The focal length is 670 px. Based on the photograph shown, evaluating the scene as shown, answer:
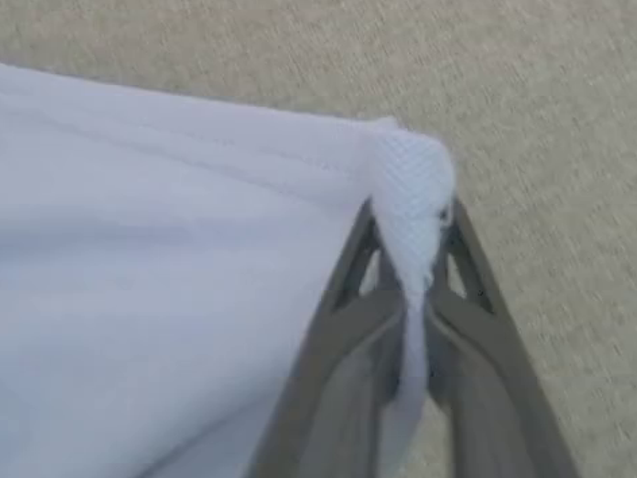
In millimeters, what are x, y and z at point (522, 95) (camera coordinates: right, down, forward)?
(60, -41, 186)

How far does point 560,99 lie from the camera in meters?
0.183

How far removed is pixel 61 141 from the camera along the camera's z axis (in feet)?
0.743

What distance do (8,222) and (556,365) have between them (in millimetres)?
170

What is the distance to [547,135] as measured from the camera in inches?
7.21

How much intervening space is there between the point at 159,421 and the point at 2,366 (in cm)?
5.7

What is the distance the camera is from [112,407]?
7.87 inches

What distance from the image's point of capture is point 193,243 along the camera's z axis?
0.203 m

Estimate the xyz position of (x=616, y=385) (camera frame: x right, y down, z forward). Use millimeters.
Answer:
(76, 38, 170)

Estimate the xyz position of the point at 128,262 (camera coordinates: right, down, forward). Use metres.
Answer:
(-0.056, 0.007, 0.209)

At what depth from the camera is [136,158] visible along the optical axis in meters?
0.215

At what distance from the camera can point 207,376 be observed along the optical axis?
190 millimetres

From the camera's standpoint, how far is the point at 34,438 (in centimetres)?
20.9

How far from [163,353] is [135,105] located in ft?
0.266

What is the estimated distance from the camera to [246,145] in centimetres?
20.4

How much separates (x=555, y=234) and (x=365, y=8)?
0.091m

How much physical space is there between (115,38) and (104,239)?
0.073 metres
